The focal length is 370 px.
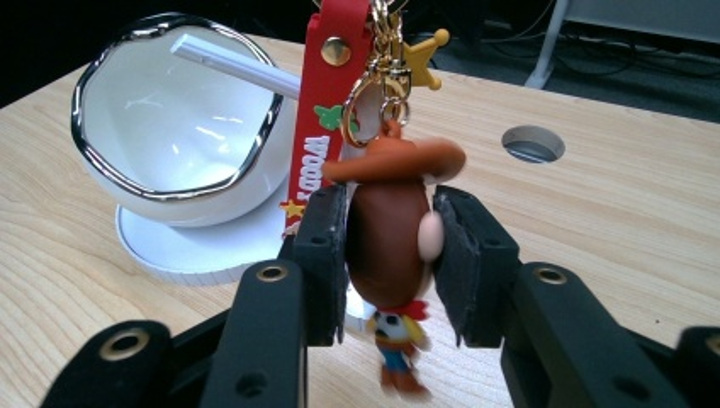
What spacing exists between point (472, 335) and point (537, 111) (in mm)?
316

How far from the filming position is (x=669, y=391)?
0.05 metres

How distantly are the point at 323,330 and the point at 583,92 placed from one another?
1.68 meters

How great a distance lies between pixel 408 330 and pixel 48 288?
280 millimetres

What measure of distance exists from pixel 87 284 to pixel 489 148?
31.9 centimetres

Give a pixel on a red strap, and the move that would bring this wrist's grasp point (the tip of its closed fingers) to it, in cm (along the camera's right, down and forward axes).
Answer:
(328, 109), offset (-1.8, -3.5, -0.2)

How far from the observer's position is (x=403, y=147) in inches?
3.76

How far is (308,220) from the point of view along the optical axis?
0.277 ft

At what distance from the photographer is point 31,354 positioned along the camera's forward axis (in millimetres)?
222

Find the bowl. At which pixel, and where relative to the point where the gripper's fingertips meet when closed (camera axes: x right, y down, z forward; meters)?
(182, 119), offset (-0.141, -0.069, 0.163)

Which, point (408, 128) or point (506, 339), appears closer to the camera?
point (506, 339)

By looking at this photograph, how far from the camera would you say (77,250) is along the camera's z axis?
0.899ft

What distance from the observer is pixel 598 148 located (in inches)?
11.79

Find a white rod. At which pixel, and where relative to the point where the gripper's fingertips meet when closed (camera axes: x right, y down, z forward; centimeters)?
(233, 65), offset (-4.6, -4.8, -0.2)

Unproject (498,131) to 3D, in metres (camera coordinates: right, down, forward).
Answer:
(0.122, -0.063, 0.324)

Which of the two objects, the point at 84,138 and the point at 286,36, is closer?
the point at 84,138

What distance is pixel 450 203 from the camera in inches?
3.67

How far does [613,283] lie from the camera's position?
22.1cm

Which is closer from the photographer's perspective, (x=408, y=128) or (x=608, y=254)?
(x=608, y=254)

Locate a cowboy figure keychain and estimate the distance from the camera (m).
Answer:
[389,230], 0.092 m

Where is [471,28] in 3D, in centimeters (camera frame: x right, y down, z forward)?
(44.2, -69.4, 145.3)
